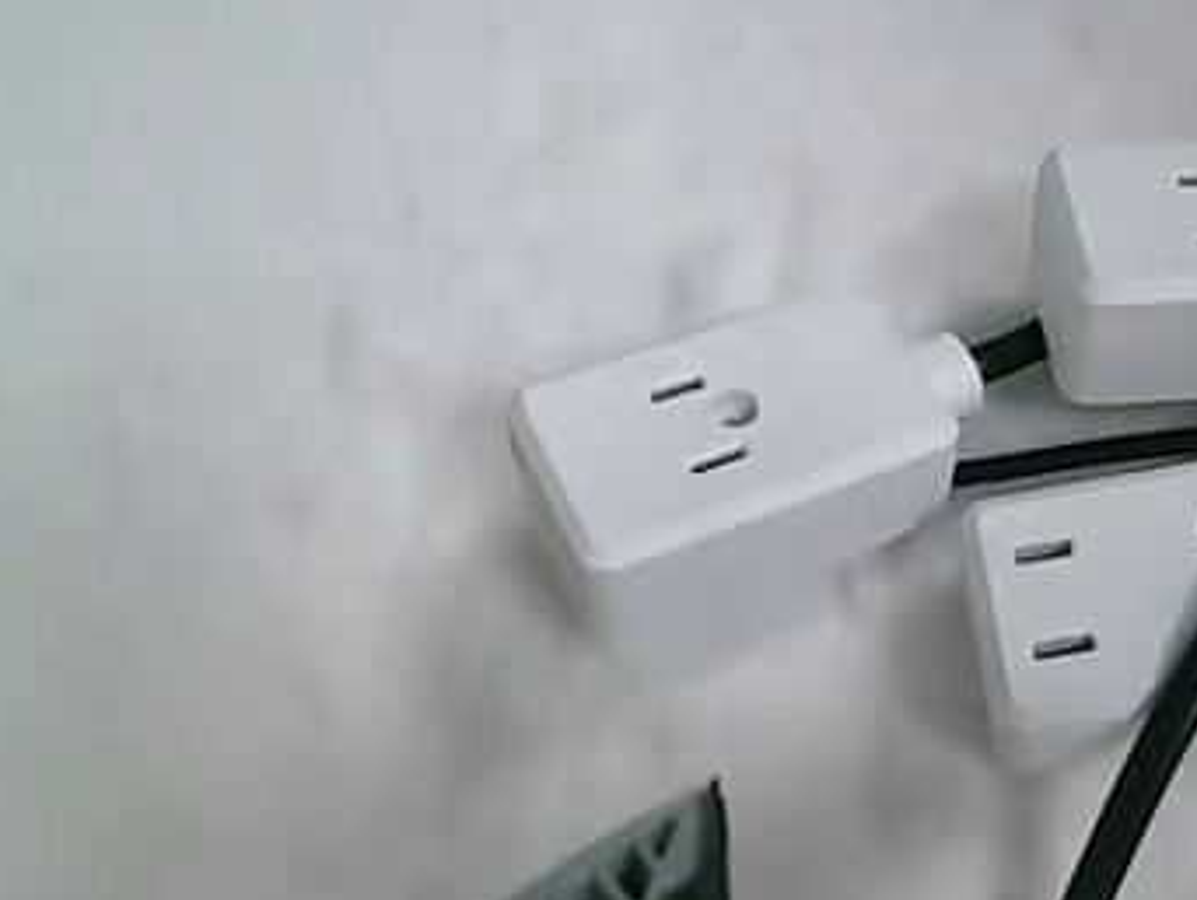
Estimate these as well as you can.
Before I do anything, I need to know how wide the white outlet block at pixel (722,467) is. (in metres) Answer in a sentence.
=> To fit around the white outlet block at pixel (722,467), the fingers should spread 0.05 meters.
